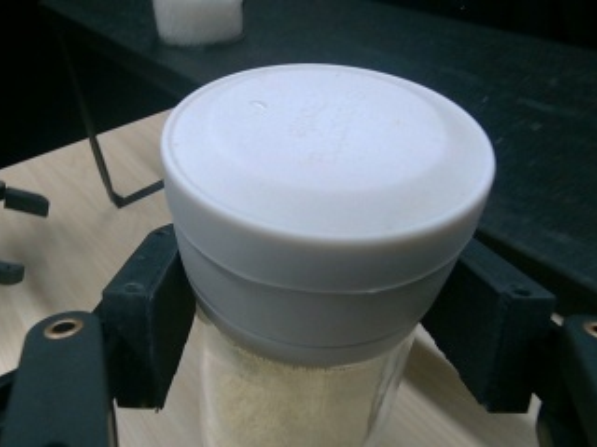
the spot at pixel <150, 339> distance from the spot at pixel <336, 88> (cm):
6
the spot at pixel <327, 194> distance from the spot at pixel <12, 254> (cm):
43
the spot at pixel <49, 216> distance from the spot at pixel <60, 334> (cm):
43
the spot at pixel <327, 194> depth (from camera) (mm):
60
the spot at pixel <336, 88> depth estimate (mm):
80
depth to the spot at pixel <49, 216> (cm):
42
